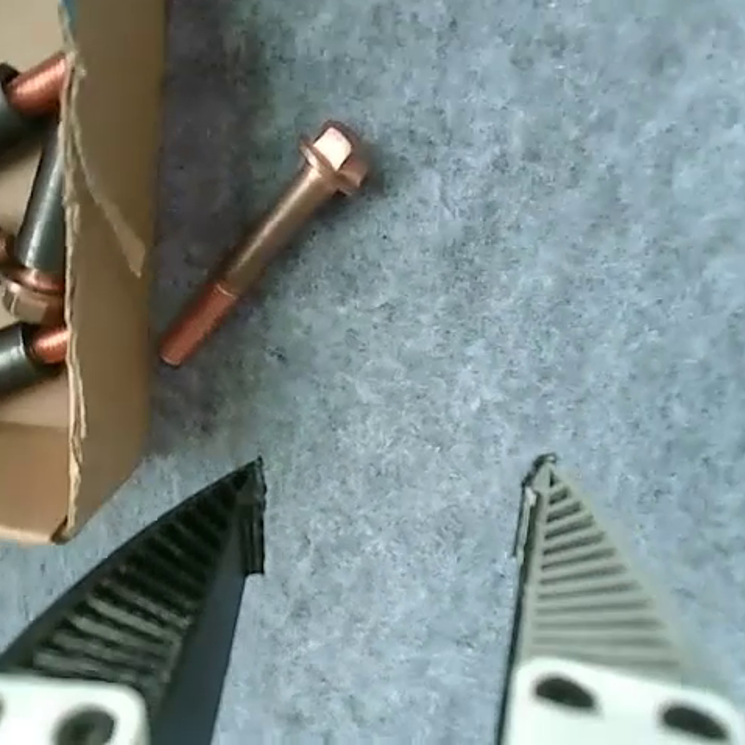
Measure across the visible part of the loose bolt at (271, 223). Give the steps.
Real span ≈ 6.5 cm
Edge pixels: (175, 318), (357, 140)
Apparent span = sqrt((357 - 175)^2 + (318 - 140)^2) = 255 px
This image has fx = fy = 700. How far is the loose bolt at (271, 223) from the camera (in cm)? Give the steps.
Depth = focal length * real span / apparent span = 700 * 6.5 / 255 = 17.8 cm
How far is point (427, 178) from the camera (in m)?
0.170
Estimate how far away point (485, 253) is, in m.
0.172
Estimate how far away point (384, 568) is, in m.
0.200
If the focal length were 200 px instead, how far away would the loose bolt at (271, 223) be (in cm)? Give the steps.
Depth = focal length * real span / apparent span = 200 * 6.5 / 255 = 5.1 cm
